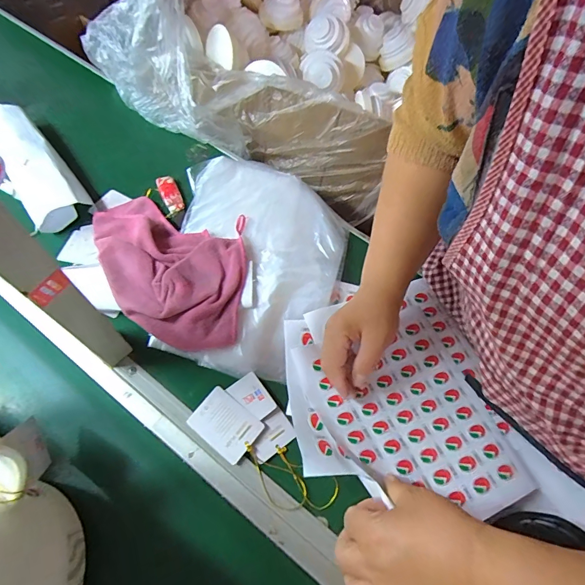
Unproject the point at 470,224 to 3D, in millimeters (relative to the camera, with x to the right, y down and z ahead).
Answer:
(126, -48, 257)

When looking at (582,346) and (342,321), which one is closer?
(582,346)

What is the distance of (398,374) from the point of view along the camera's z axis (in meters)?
0.43

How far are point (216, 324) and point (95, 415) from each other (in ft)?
0.53

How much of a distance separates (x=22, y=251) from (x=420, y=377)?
403mm

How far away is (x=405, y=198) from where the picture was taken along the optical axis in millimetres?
389

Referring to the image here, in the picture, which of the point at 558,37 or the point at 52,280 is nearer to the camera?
the point at 558,37

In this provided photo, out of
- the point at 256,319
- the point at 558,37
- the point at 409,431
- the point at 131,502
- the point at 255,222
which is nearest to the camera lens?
the point at 558,37

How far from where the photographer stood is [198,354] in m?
0.42

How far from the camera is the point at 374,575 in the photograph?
0.27 m

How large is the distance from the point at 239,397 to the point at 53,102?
0.60m

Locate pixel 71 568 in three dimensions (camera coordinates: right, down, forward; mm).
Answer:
(-183, 229, 301)

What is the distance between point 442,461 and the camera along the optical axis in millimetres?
379

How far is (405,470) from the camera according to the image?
14.46 inches

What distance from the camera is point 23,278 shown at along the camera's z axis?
0.24m

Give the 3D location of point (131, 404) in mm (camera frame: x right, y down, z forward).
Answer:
(-176, 122, 398)

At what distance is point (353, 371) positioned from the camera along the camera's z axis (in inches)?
15.19

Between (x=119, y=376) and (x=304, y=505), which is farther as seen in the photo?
(x=119, y=376)

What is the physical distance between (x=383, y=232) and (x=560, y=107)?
22.8 centimetres

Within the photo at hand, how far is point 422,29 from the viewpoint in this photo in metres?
0.30

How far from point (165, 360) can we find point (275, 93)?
1.377ft

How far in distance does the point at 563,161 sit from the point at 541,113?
28 millimetres

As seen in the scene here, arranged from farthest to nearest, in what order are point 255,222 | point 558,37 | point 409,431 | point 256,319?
point 255,222 > point 256,319 > point 409,431 > point 558,37
